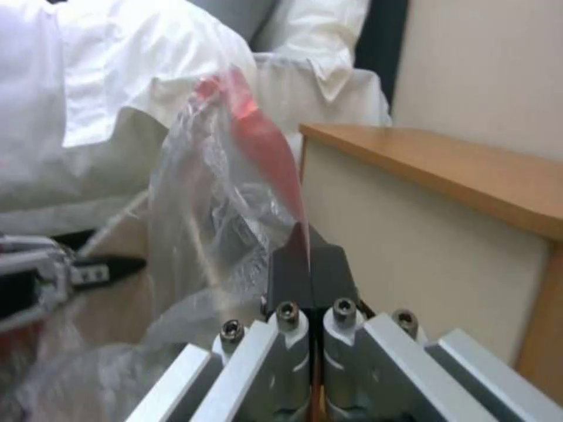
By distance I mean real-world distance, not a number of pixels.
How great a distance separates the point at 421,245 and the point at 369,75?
479mm

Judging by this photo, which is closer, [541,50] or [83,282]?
[83,282]

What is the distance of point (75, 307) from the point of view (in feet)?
0.79

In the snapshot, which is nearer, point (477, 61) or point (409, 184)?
point (409, 184)

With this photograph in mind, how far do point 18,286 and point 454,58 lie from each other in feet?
2.44

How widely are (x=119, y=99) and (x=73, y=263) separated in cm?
17.8

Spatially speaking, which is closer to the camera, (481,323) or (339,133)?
(481,323)

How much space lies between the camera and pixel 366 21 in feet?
2.28

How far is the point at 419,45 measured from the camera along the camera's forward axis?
675mm

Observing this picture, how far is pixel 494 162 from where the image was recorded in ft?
1.23

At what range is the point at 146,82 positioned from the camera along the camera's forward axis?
350 millimetres

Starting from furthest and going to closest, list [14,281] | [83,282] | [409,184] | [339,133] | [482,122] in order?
[482,122] → [339,133] → [409,184] → [83,282] → [14,281]

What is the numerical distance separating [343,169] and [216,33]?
0.848 feet

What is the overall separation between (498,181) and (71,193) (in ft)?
1.76

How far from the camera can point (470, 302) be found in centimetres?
27.5

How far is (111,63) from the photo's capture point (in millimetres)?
356

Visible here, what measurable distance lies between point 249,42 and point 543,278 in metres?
0.62

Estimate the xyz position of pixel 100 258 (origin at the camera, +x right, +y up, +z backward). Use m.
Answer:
(-0.159, -0.030, -0.248)

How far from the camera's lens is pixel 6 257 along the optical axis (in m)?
0.20

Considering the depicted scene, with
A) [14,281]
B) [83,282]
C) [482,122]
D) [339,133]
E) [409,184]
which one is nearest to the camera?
[14,281]

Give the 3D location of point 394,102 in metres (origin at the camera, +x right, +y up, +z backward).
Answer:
(0.298, 0.218, -0.749)

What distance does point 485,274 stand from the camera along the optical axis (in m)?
0.26

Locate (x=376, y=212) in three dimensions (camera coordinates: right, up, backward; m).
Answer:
(0.124, 0.000, -0.377)
